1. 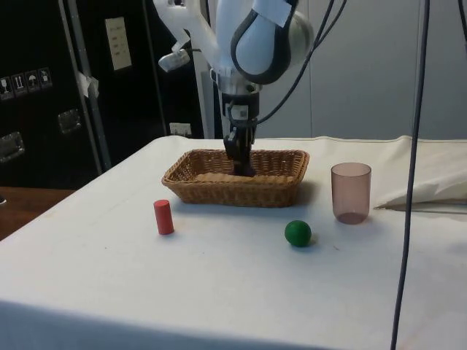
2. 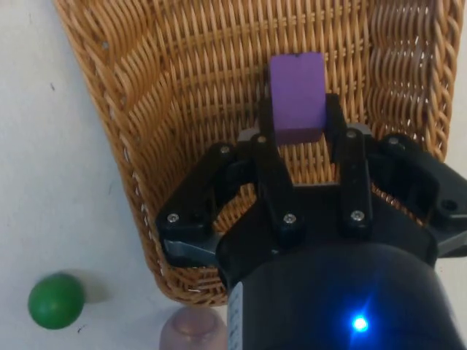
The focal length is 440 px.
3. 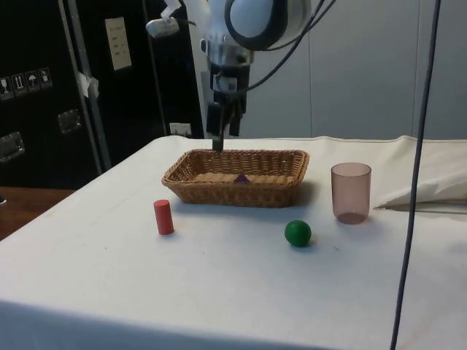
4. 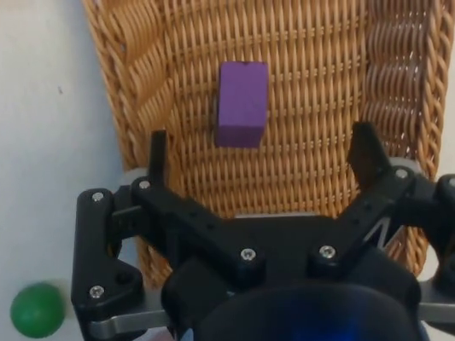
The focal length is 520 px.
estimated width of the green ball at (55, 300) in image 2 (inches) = 1.7
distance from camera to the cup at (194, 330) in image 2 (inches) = 16.5
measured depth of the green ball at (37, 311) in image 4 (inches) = 16.4
